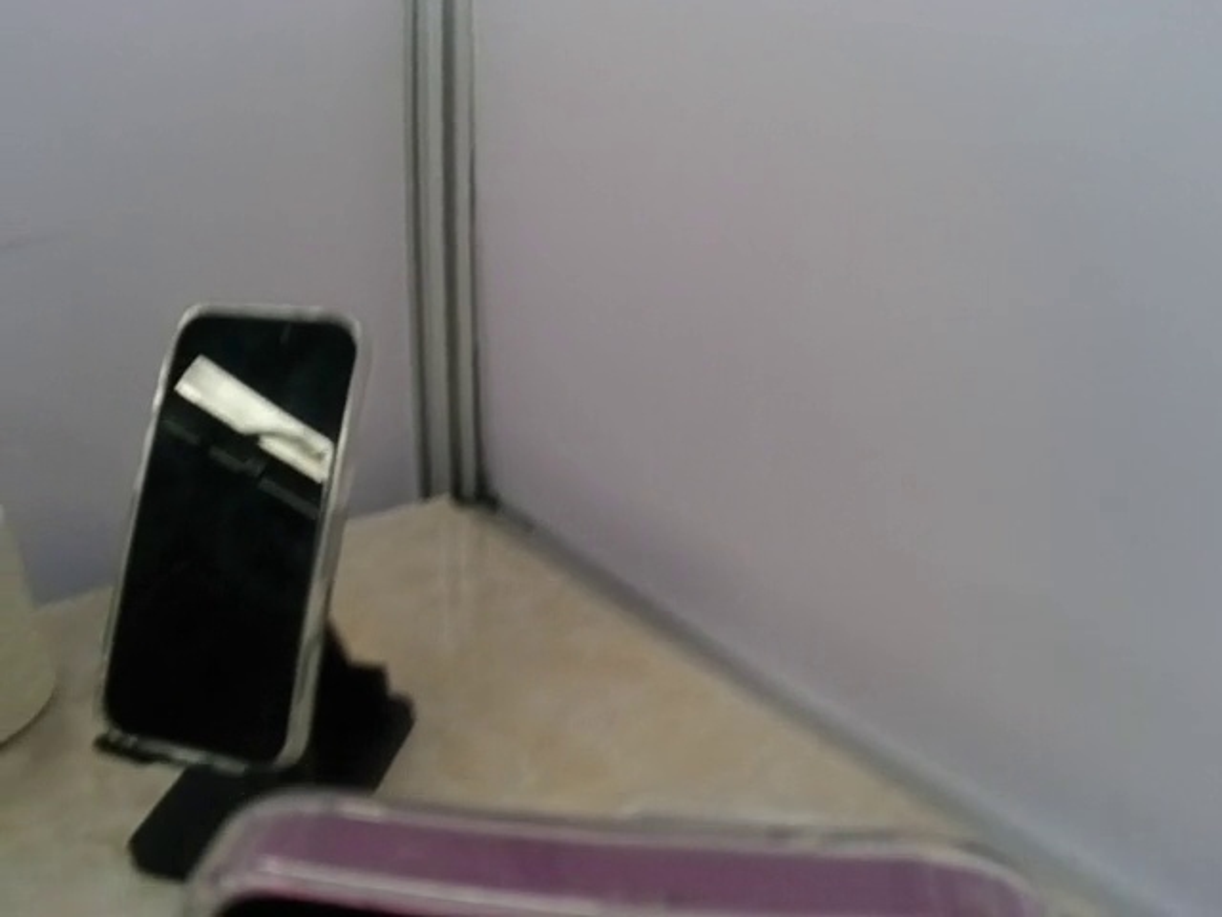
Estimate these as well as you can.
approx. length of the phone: 15.0 cm
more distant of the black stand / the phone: the black stand
